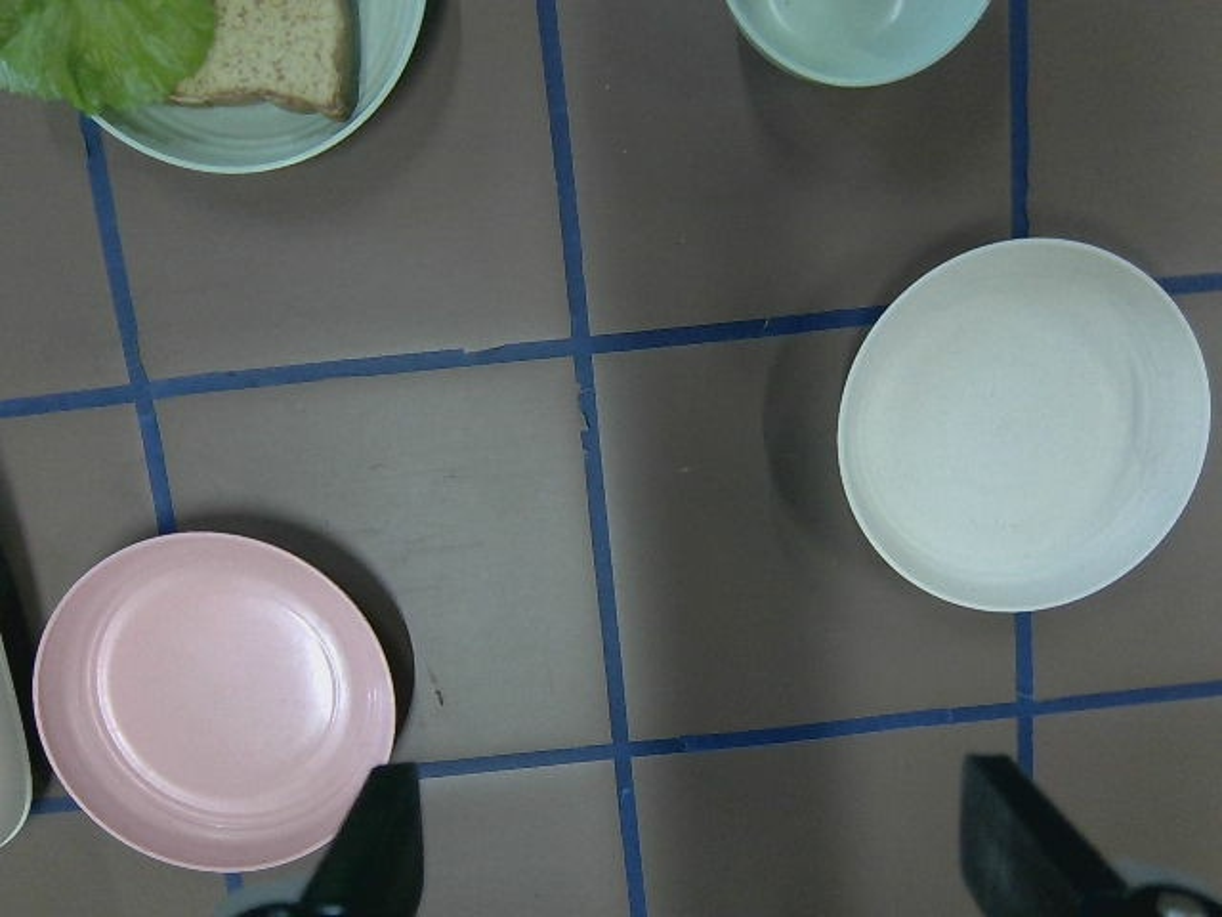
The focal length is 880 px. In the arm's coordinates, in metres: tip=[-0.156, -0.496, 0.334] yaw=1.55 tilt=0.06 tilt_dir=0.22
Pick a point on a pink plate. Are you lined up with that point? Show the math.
Pink plate: pixel (216, 698)
Where the gripper would land: (628, 461)
Offset right in the picture ≈ -0.245 m
Offset up in the picture ≈ -0.139 m
Picture right, in the arm's axes = (cos(yaw), sin(yaw)) = (cos(1.55), sin(1.55)) = (0.021, 1.000)
Picture up, in the arm's axes = (-sin(yaw), cos(yaw)) = (-1.000, 0.021)
Move = offset right · picture right + offset up · picture up = -0.245 · (0.021, 1.000) + (-0.139) · (-1.000, 0.021) = (0.134, -0.248) m
New position = tip + move = (-0.156, -0.496) + (0.134, -0.248) = (-0.022, -0.744) m
Distance to move = √(0.134² + (-0.248)²) = 0.282 m
Lined up (within 0.02 m)? 0.282 ≥ 0.02, so no
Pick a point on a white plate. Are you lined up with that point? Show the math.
White plate: pixel (1022, 426)
Where the gripper would land: (628, 461)
Offset right in the picture ≈ 0.219 m
Offset up in the picture ≈ 0.019 m
Picture right, in the arm's axes = (cos(yaw), sin(yaw)) = (cos(1.55), sin(1.55)) = (0.021, 1.000)
Picture up, in the arm's axes = (-sin(yaw), cos(yaw)) = (-1.000, 0.021)
Move = offset right · picture right + offset up · picture up = 0.219 · (0.021, 1.000) + 0.019 · (-1.000, 0.021) = (-0.014, 0.219) m
New position = tip + move = (-0.156, -0.496) + (-0.014, 0.219) = (-0.170, -0.277) m
Distance to move = √((-0.014)² + 0.219²) = 0.219 m
Lined up (within 0.02 m)? 0.219 ≥ 0.02, so no
